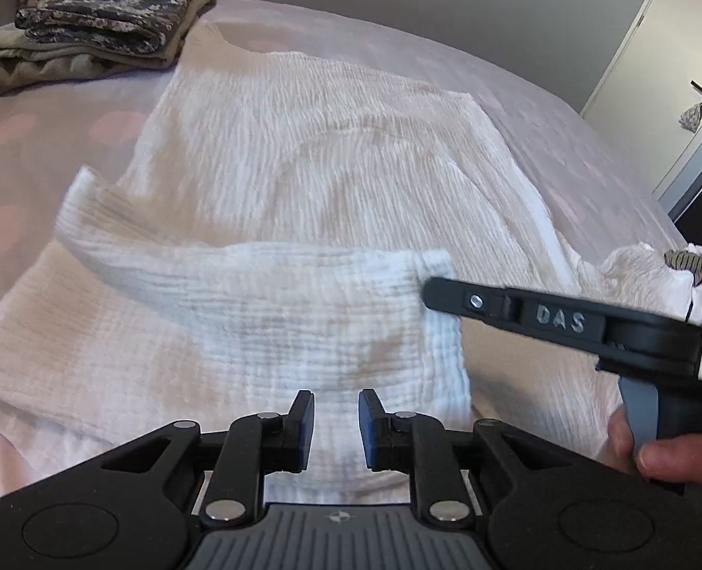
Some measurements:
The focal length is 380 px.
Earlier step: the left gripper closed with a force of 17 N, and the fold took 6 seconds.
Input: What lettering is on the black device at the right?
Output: The letters "DAS" are marked on it in a light colour.
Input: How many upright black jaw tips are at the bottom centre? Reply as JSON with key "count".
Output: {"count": 2}
Input: Distance between the pale pink bedsheet seen at x=55, y=121 and the point at x=493, y=76 please
(Unit: centimeters) Just the number.
Output: 105.0
Input: what is distance of the point at x=454, y=18 to the camera
(Unit: centimeters) Just the number.
Output: 154.5
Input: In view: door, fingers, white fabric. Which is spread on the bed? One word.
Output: Fabric
Input: Quick check: how far is the point at x=504, y=200 from the point at x=454, y=18 in centimeters? Just the number.
Output: 171.8
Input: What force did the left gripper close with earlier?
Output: The left gripper closed with a force of 17 N.
Input: Guess how far the pale pink bedsheet seen at x=55, y=121 is from the lens. (Unit: centimeters) Just the number.
Output: 30.1
